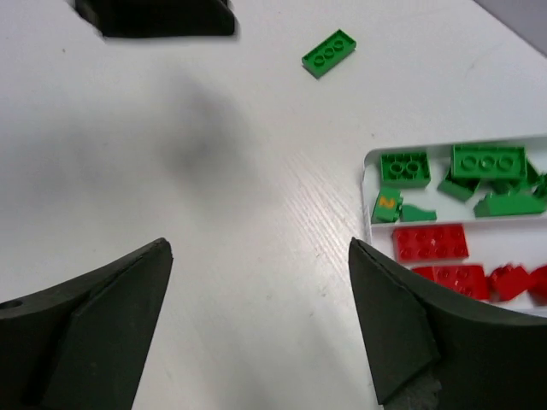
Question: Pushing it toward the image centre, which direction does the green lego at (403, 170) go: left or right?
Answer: left

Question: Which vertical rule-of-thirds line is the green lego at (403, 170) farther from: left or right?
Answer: left

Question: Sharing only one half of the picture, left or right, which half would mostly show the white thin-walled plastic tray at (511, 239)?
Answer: right

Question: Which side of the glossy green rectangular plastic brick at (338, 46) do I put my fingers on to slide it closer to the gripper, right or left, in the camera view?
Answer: right

